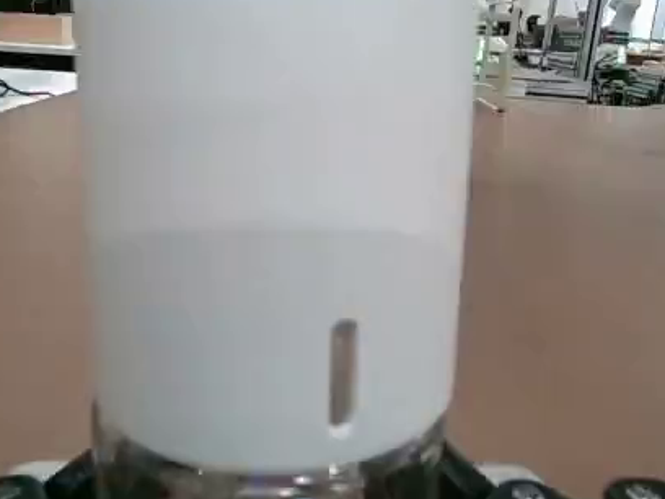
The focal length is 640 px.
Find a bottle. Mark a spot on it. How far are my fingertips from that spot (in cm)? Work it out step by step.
Where the fingertips would meet: at (285, 414), depth ≈ 15.6 cm
Bottle: at (277, 196), depth ≈ 8.2 cm
Ahead = object depth - fingertip depth = 8.2 - 15.6 = -7.4 cm
Right of the fingertips ≈ 0.3 cm
Down from the fingertips ≈ -5.2 cm
Straight-line distance = sqrt(ahead^2 + right^2 + down^2) = sqrt((-7.4)^2 + 0.3^2 + (-5.2)^2) = 9.0 cm
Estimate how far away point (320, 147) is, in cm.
8.2
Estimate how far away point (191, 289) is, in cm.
8.6
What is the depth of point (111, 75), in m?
0.09
